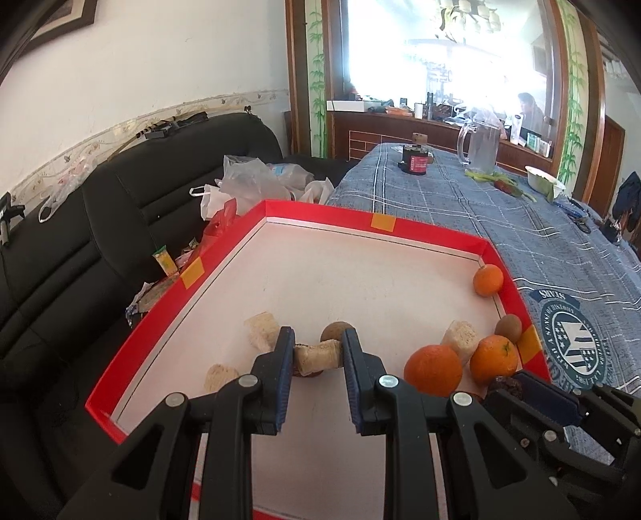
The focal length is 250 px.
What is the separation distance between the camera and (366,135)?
112.2 centimetres

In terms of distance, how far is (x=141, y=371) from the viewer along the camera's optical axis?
0.117 metres

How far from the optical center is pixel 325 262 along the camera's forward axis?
221mm

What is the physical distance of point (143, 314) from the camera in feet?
1.928

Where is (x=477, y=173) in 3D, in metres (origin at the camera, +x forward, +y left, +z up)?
(0.480, -0.391, 0.239)

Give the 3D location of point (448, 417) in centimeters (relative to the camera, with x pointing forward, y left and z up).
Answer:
(6.2, -4.2, -4.8)

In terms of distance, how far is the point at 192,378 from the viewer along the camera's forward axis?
0.125 meters

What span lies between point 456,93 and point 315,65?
0.819 m

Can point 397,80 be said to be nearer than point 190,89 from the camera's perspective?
No

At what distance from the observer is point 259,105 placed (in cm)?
127.6

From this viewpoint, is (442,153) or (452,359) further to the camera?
(442,153)

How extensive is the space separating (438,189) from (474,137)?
235 millimetres

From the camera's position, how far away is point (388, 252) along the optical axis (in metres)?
0.237

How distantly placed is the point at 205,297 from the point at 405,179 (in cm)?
41.5

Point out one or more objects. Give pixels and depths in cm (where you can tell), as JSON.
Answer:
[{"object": "glass jug", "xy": [481, 148]}, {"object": "black sofa", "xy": [80, 240]}, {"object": "jar", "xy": [415, 160], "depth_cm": 45.4}, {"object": "brown round fruit", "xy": [335, 329], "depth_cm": 13.5}, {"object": "pale cylindrical fruit chunk", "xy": [321, 354], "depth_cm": 11.3}, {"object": "red-rimmed tray", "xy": [385, 222], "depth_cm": 24.9}]

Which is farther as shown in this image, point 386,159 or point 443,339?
point 386,159

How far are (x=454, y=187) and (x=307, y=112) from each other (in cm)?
127.1

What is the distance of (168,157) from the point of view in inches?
29.64
